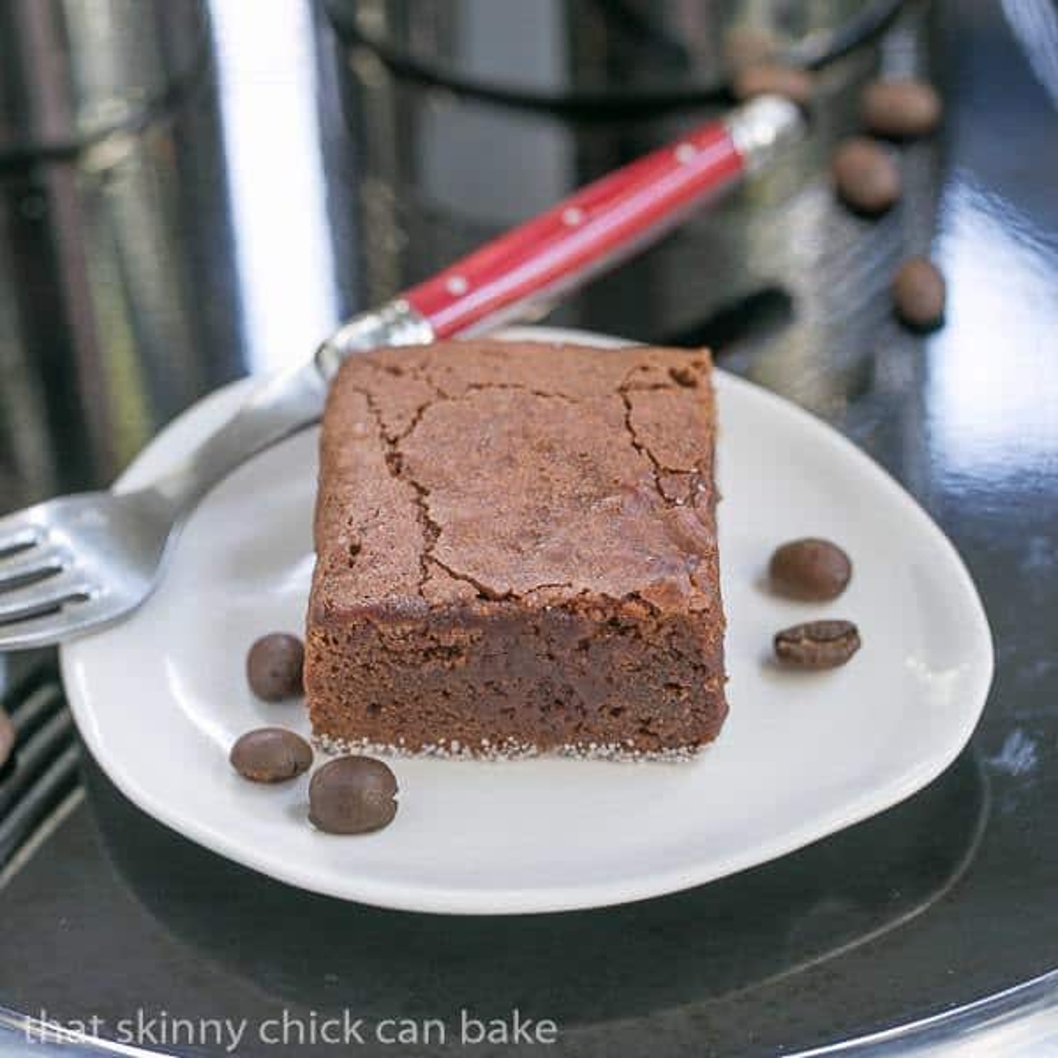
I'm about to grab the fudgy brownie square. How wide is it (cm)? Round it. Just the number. 6
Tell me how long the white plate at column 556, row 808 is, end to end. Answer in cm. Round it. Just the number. 12
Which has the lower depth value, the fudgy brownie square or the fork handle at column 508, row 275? fudgy brownie square
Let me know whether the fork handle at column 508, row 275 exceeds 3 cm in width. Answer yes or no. No.
